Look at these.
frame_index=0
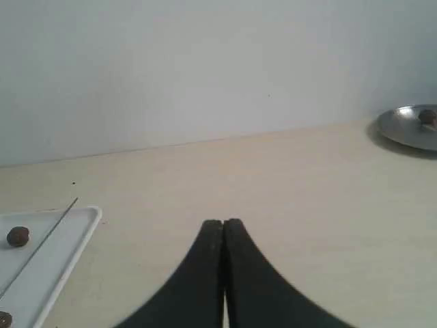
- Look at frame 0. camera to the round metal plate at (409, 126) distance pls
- 607 mm.
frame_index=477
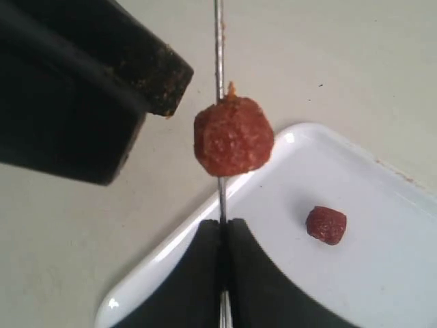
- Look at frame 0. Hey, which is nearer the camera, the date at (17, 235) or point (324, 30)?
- The date at (17, 235).
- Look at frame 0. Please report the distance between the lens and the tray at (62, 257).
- 426 mm.
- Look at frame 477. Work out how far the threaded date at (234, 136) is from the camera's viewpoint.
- 97 mm.
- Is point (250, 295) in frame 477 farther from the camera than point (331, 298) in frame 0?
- No.
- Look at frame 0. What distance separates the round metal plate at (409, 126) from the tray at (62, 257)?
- 594 mm.
